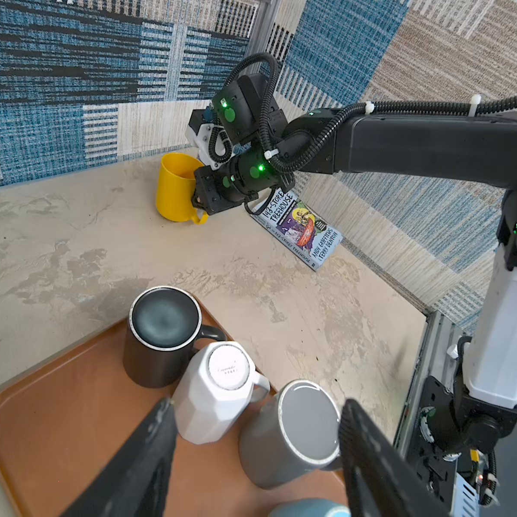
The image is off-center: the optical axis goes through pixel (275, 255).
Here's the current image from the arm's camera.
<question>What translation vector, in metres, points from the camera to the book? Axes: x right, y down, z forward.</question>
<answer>(0.061, -0.069, 0.681)</answer>
